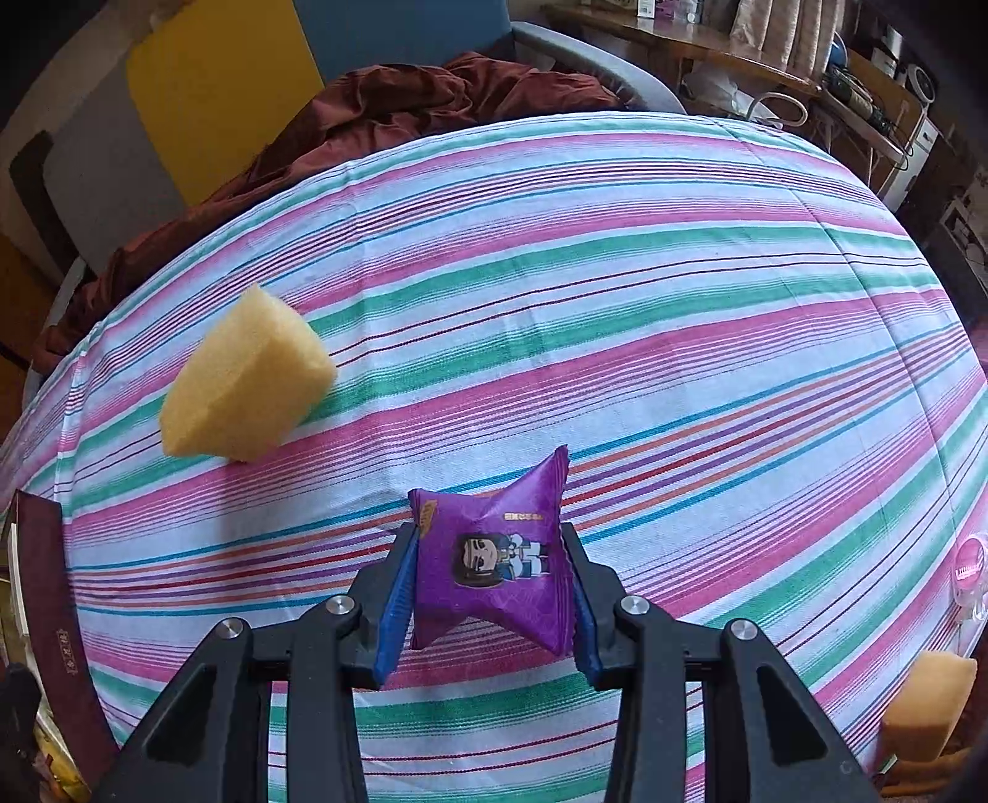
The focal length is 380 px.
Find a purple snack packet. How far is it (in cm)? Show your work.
Location: (492, 556)
Edges: (418, 553), (565, 550)
Span in pixels = √((565 − 418)² + (553 − 550)²) = 147 px
Real span ≈ 4.0 cm
Distance = focal length × real span / span in pixels = 380 × 4.0 / 147 = 10.3 cm
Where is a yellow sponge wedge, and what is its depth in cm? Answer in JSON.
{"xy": [262, 369], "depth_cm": 11.5}
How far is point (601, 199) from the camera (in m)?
0.18
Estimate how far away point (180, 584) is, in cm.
13.5
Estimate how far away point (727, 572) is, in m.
0.12
